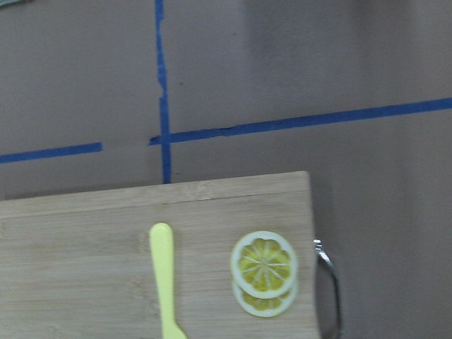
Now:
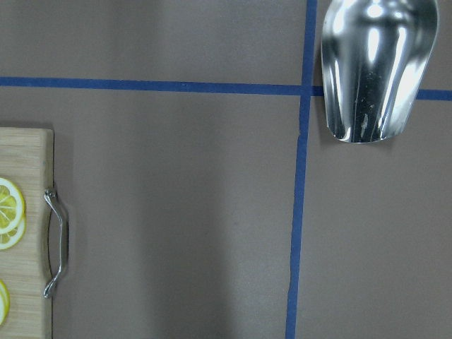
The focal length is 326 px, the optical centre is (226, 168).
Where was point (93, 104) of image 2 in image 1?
[350, 138]
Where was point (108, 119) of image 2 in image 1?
[370, 152]
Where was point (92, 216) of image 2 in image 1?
[365, 265]
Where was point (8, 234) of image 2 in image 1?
[279, 296]
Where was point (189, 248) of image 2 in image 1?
out of view
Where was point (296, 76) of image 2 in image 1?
out of view
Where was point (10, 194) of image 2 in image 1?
[282, 248]
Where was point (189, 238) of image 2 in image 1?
out of view
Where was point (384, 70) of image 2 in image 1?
out of view
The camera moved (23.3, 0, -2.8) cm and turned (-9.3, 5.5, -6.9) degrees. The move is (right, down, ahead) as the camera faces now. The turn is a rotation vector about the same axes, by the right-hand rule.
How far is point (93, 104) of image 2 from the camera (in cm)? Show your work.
In image 1: (350, 138)
Lens distortion: small
With the camera's turn undone = (350, 138) rotated by (9.3, -5.5, 6.9) degrees = (324, 99)
Shift in x = 324 - 93 = 231 px
Pixels from centre = 324 - 226 = 98 px
Depth = (focal length × move right - pixels from centre × move ahead) / shift = (326 × 23.3 - 98 × (-2.8)) / 231 = (7595.8 - (-274.4)) / 231 = 7870.2 / 231 = 34.1 cm
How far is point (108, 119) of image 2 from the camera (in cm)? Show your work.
In image 1: (370, 152)
Lens distortion: small
With the camera's turn undone = (370, 152) rotated by (9.3, -5.5, 6.9) degrees = (340, 115)
Shift in x = 340 - 108 = 232 px
Pixels from centre = 340 - 226 = 114 px
Depth = (focal length × move right - pixels from centre × move ahead) / shift = (326 × 23.3 - 114 × (-2.8)) / 232 = (7595.8 - (-319.2)) / 232 = 7915 / 232 = 34.1 cm
